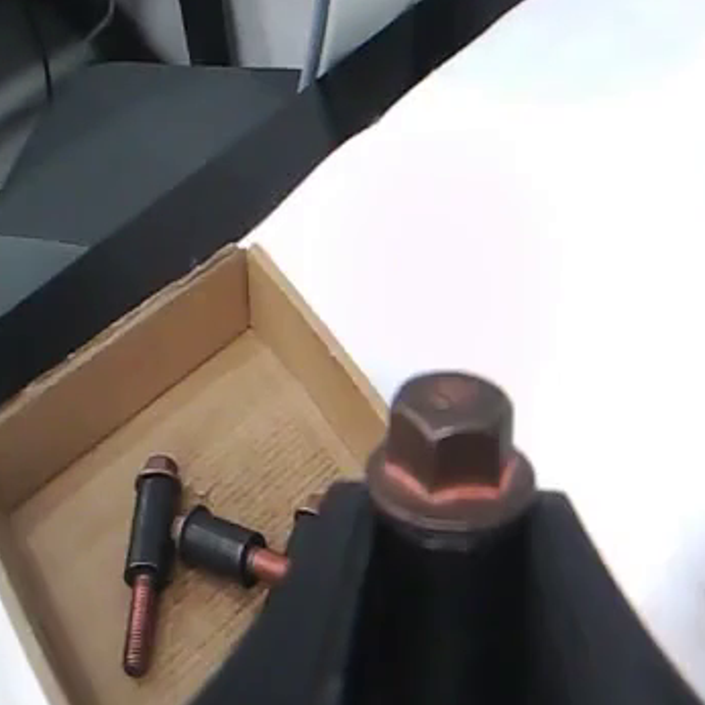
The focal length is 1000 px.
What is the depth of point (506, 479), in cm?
10.3
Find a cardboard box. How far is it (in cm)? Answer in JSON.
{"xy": [219, 375], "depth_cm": 40.2}
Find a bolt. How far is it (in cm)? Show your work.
Position in the image: (151, 549)
Edge pixels: (135, 677), (161, 457)
Span in pixels = sqrt((161 - 135)^2 + (677 - 457)^2) = 222 px
Actual span ≈ 7.3 cm
Distance from the camera = focal length * actual span / span in pixels = 1000 * 7.3 / 222 = 32.9 cm
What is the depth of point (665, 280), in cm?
45.0
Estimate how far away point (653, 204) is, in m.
0.483
